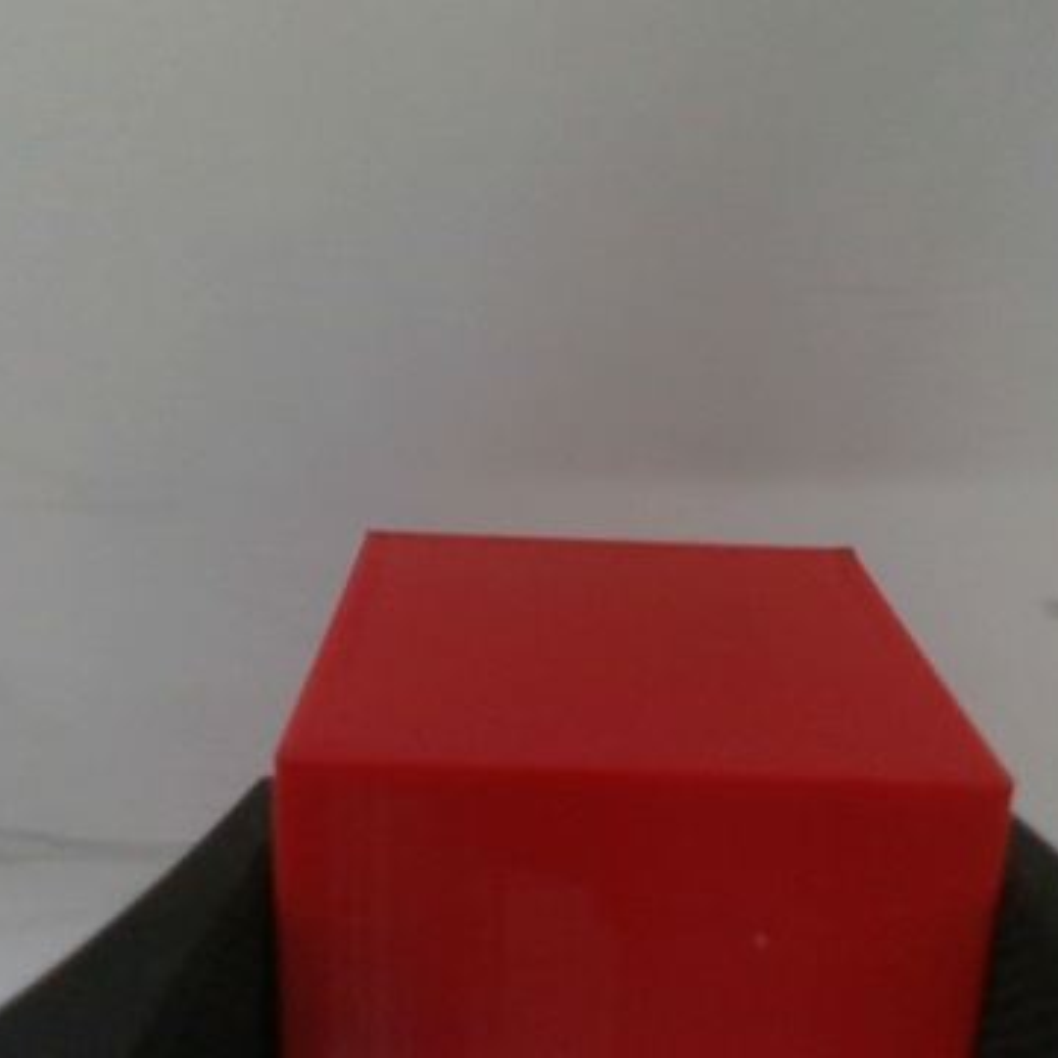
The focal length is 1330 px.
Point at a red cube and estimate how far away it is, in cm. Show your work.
Pixel: (642, 783)
Opposite edges: (274, 794), (1009, 794)
Size in pixels = 1009 - 274 = 735 px
Real size: about 5.2 cm
Distance from the camera = focal length * real size / size in pixels = 1330 * 5.2 / 735 = 9.4 cm
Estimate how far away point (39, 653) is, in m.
0.198
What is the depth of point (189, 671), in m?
0.198
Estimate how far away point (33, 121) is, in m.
0.179
